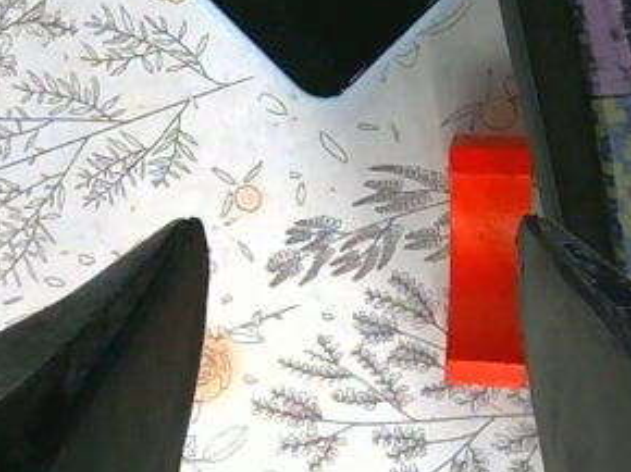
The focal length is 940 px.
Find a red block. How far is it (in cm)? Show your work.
Pixel: (490, 253)
Edge pixels: (487, 388), (492, 136)
Span in the image = √((492 − 487)² + (388 − 136)²) = 252 px
Actual span ≈ 7.9 cm
Distance from the camera = focal length × actual span ÷ span in the image = 940 × 7.9 ÷ 252 = 29.5 cm
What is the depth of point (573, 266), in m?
0.116
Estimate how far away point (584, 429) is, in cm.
10.4
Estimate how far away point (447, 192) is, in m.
0.310
